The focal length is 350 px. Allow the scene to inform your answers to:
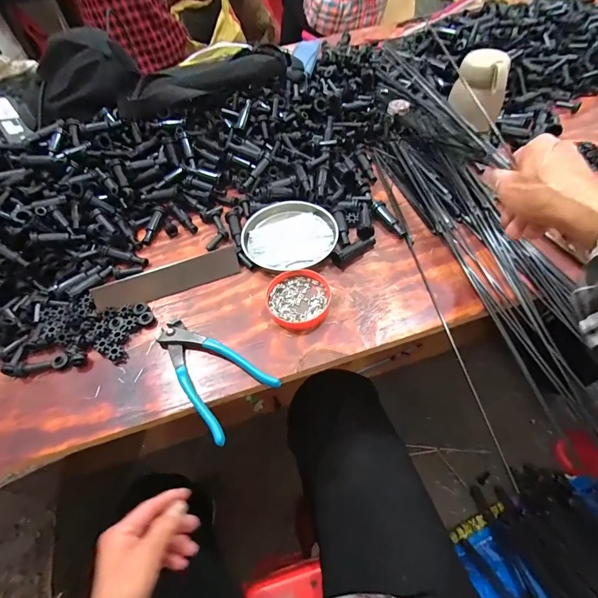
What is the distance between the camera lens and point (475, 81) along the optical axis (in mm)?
515

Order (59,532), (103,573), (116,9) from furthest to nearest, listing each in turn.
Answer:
(116,9) > (59,532) > (103,573)

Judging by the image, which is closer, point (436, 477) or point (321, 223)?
point (321, 223)

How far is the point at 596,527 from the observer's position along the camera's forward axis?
820 millimetres

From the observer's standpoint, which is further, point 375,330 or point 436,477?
point 436,477

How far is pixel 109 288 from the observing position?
47.2 cm

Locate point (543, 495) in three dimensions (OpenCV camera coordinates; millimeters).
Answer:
(624, 501, 895)

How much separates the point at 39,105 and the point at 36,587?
116.4 centimetres

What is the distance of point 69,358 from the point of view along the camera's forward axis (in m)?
0.416

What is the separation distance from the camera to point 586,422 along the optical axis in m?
0.918

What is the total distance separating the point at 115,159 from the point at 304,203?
32.5 cm

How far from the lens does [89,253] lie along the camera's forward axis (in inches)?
20.37

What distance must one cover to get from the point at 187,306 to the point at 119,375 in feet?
0.375

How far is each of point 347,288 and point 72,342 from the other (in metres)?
0.344

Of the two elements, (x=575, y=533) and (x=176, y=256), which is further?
(x=575, y=533)

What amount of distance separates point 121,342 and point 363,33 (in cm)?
103.4

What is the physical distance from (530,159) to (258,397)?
3.341ft

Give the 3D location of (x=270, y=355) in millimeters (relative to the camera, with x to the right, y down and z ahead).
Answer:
(-33, 65, 406)

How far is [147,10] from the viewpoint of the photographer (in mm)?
1418

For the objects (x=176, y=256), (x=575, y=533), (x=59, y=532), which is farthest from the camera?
(x=59, y=532)

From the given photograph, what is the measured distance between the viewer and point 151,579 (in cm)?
33.4

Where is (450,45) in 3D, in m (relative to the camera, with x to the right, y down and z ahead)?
(0.322, -0.537, 0.743)

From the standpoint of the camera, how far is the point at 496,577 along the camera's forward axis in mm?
846
